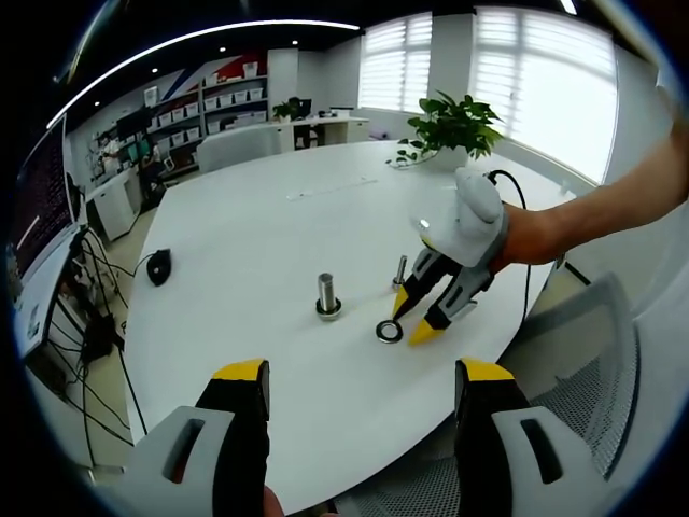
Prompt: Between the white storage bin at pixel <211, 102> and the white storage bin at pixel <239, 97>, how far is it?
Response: 538 mm

